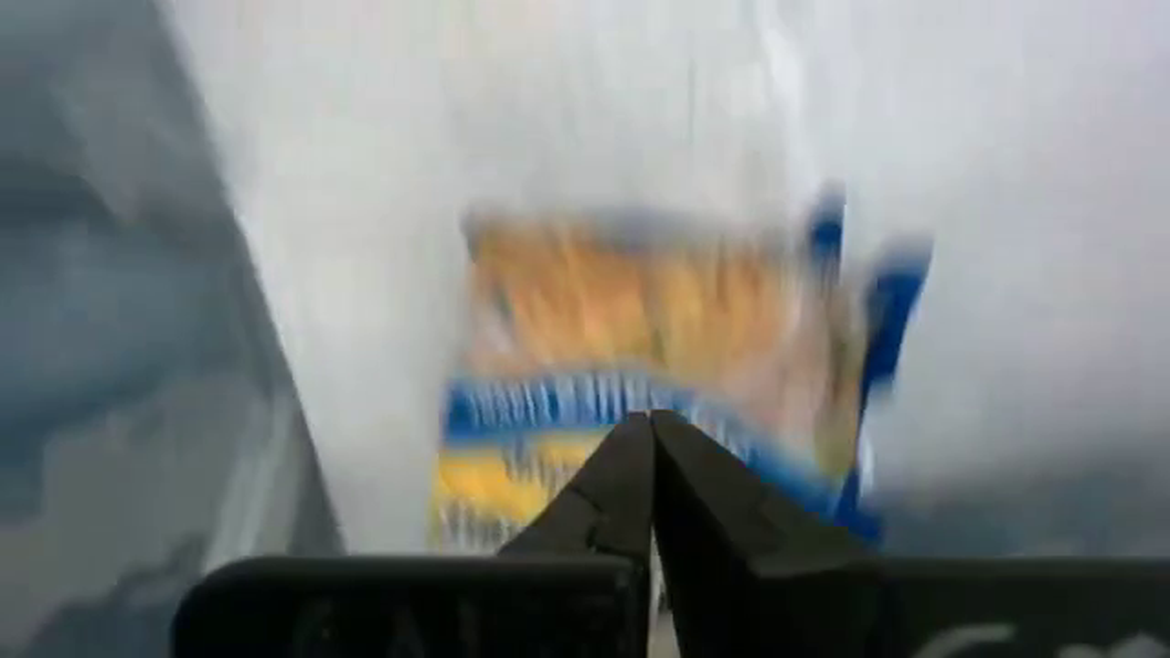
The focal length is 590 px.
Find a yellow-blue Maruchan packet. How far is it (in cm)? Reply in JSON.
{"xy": [640, 317], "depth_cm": 22.8}
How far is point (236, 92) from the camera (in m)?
0.241
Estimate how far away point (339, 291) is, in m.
0.244
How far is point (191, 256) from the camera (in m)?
0.254
